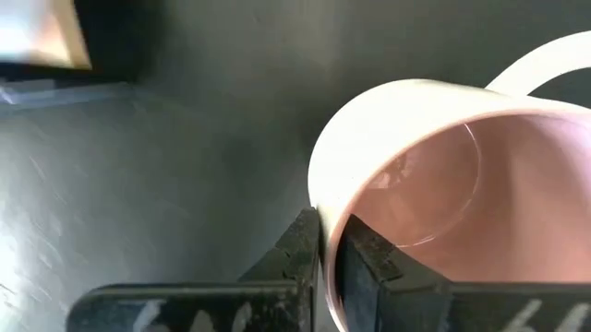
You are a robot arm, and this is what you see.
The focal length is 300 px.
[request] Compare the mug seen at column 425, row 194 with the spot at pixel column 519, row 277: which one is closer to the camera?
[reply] the spot at pixel column 519, row 277
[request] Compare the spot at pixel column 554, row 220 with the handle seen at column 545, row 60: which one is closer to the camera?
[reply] the spot at pixel column 554, row 220
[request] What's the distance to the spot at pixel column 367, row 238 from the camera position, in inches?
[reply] 3.1 in
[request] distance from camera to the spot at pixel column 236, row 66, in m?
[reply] 0.168 m
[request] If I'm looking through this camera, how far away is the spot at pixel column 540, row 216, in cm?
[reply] 12.0 cm
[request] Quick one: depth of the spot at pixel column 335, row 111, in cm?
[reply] 17.5 cm
